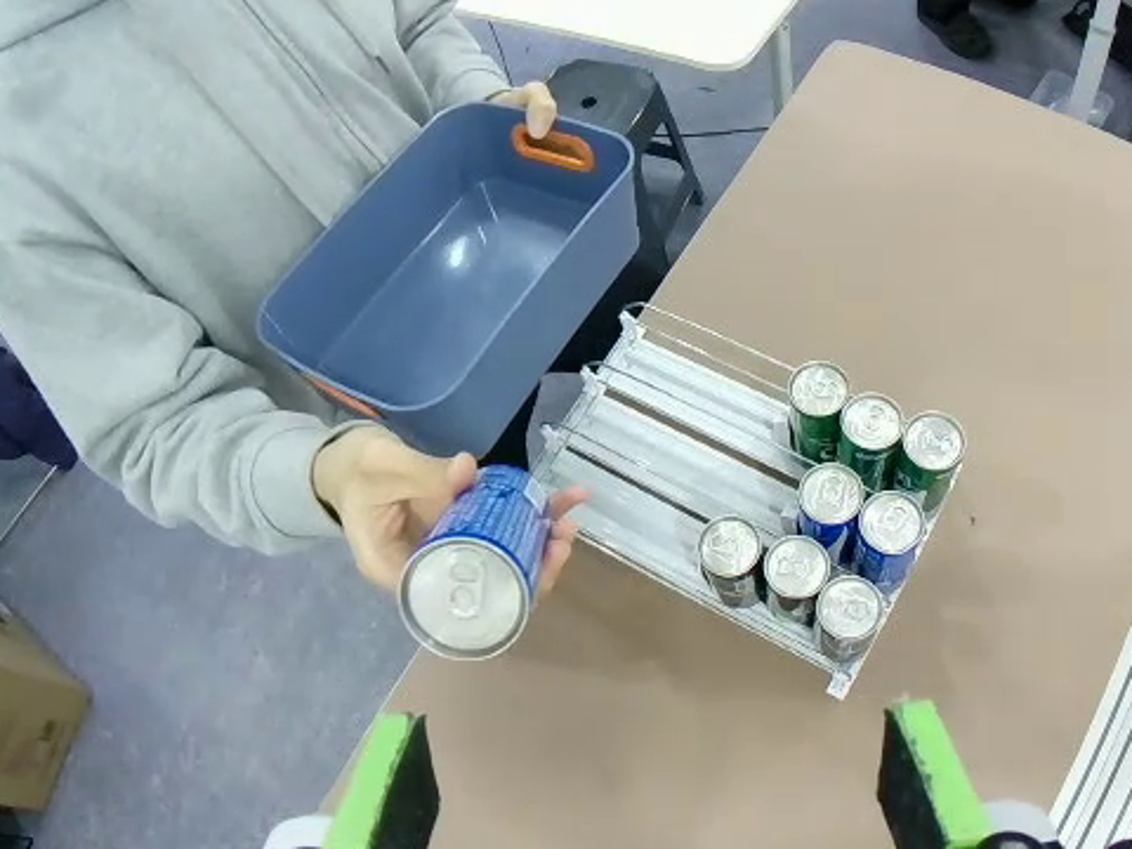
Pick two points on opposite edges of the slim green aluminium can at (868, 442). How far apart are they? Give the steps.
True size ≈ 4.8 cm
Opposite edges: (840, 442), (899, 442)
Size in pixels = 899 - 840 = 59 px
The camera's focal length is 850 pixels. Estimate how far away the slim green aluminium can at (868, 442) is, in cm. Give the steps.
Depth = focal length · true size / size in pixels = 850 · 4.8 / 59 = 69.2 cm
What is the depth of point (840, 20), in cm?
232.4
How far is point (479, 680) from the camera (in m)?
0.78
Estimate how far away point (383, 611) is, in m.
1.79
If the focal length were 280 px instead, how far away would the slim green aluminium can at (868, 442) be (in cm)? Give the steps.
Depth = focal length · true size / size in pixels = 280 · 4.8 / 59 = 22.8 cm
